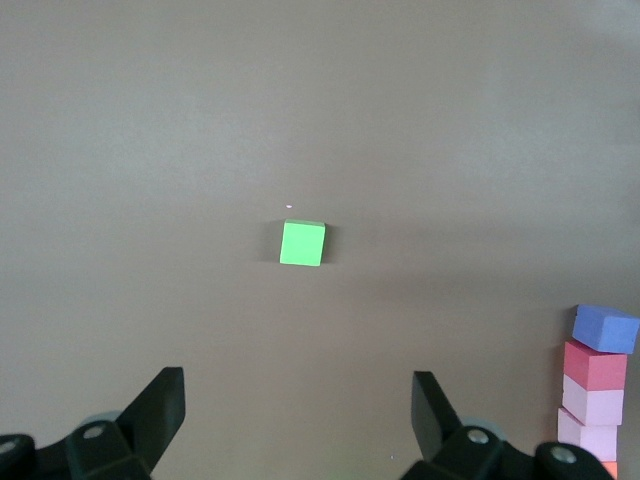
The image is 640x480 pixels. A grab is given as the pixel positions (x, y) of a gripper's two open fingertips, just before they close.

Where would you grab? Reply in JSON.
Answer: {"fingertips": [[276, 239], [329, 243]]}

